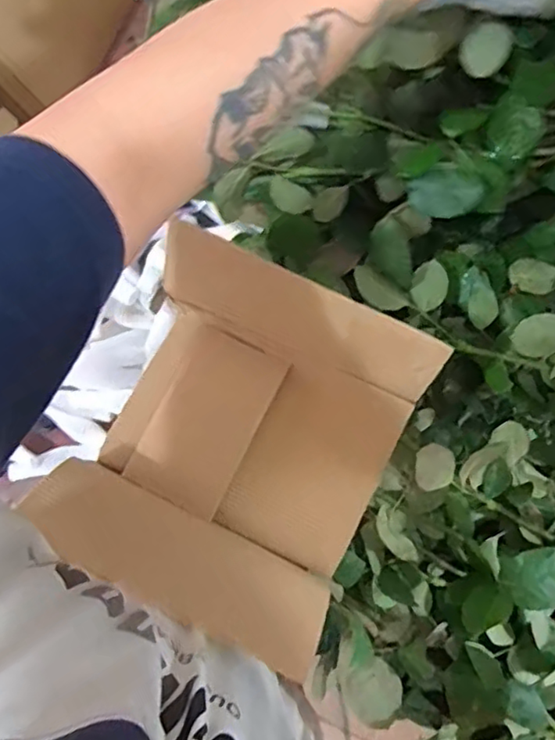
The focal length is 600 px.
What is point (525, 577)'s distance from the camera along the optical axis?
42.6 centimetres

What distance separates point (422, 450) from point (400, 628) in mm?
180

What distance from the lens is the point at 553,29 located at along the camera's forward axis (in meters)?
0.382

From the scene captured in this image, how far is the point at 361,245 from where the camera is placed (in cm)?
54.1

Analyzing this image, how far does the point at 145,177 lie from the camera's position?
0.295 meters

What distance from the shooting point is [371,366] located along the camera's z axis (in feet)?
1.429

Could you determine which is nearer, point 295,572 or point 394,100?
point 295,572

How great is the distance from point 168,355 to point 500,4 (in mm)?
341

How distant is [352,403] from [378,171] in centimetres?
20.0

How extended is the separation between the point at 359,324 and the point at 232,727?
25.4 cm

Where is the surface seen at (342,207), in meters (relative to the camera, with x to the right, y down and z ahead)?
(0.058, -0.144, 0.535)

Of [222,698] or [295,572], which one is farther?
[295,572]

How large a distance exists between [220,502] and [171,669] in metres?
0.164

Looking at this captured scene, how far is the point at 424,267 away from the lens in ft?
1.633

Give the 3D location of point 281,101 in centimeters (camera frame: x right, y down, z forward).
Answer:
(0.2, -14.4, 32.3)

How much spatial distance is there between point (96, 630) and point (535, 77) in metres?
0.440

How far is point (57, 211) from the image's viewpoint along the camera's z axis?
0.261 m

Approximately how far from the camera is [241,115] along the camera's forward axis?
31.0cm

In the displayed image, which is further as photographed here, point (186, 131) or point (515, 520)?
point (515, 520)

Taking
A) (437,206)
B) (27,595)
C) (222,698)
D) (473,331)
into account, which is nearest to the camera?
(27,595)

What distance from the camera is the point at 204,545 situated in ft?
1.547

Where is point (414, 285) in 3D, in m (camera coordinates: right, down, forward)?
(0.113, -0.070, 0.499)

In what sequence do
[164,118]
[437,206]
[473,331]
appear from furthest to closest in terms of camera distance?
[473,331], [437,206], [164,118]
